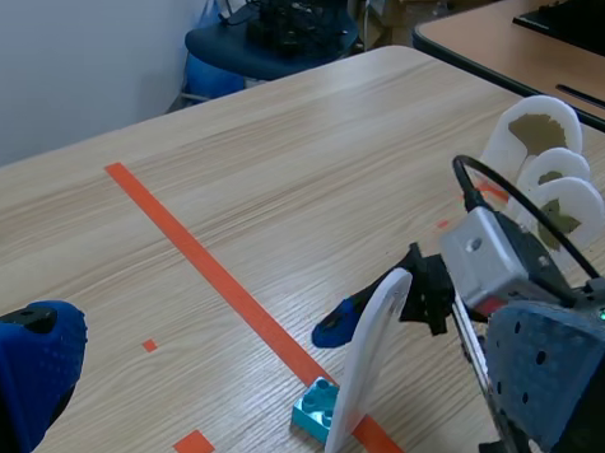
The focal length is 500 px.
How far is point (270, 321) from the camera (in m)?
0.400
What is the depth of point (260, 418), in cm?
34.5
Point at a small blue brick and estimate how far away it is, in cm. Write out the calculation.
Pixel: (316, 411)
Edge pixels: (305, 431), (334, 386)
Size in the image = √((334 - 305)² + (431 - 386)²) = 54 px
True size ≈ 3.6 cm
Depth = focal length × true size / size in the image = 500 × 3.6 / 54 = 33.3 cm
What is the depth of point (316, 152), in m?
0.558
